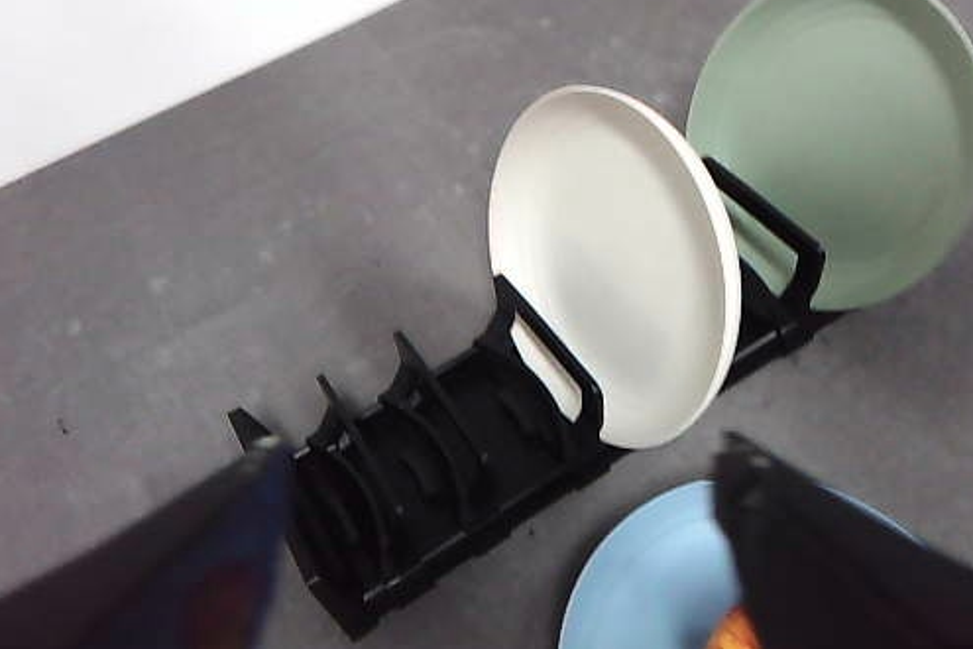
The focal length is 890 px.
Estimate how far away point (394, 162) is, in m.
0.723
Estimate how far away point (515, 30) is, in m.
0.808
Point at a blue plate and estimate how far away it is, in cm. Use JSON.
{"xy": [655, 587], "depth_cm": 47.3}
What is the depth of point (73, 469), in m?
0.582
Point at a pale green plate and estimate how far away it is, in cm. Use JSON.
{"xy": [844, 95], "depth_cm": 53.7}
